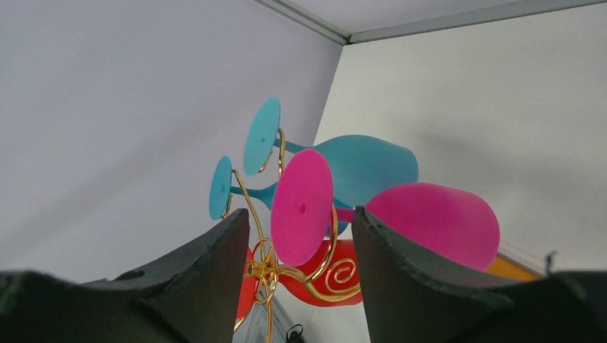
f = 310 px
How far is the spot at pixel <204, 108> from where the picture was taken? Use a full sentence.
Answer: The spot at pixel <204, 108> lies at roughly 27.7 inches from the camera.
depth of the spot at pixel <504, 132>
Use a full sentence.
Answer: The z-distance from the camera to the spot at pixel <504, 132> is 16.9 inches.
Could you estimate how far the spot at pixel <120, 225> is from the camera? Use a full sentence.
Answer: The photo places the spot at pixel <120, 225> at a depth of 27.4 inches.
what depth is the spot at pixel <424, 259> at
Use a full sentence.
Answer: The z-distance from the camera to the spot at pixel <424, 259> is 3.2 inches.
